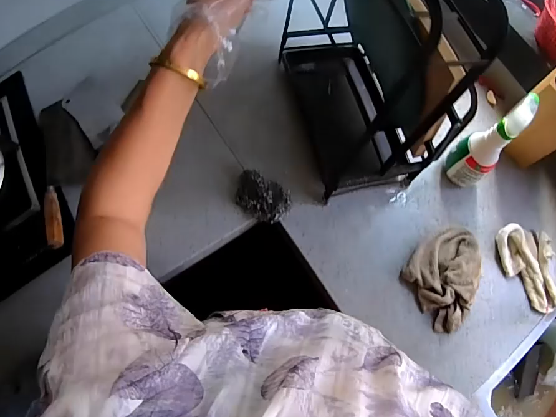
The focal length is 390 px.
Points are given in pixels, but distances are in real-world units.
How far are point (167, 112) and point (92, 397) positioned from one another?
0.842 feet

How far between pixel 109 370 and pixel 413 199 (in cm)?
57.4

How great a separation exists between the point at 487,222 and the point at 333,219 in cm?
30.4

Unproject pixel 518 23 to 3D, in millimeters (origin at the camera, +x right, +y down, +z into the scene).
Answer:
(505, -396, 628)

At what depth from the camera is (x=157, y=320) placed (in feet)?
0.80

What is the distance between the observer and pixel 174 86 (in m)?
0.32

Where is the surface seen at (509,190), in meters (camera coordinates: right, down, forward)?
(0.462, -0.041, 0.672)

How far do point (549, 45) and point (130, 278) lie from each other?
822 mm

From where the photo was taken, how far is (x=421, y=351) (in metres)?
0.56

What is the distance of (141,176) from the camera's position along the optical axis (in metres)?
0.34

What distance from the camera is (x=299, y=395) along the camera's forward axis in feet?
0.65

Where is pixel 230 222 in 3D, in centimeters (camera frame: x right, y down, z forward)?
(-7.2, 2.2, 58.7)

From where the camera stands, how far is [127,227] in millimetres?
339

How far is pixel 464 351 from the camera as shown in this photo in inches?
22.23

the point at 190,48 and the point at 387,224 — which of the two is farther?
the point at 387,224

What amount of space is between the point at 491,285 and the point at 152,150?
0.59 metres

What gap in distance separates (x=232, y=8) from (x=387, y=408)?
340 millimetres

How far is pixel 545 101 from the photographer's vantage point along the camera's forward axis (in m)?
0.51

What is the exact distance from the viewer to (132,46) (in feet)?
2.35
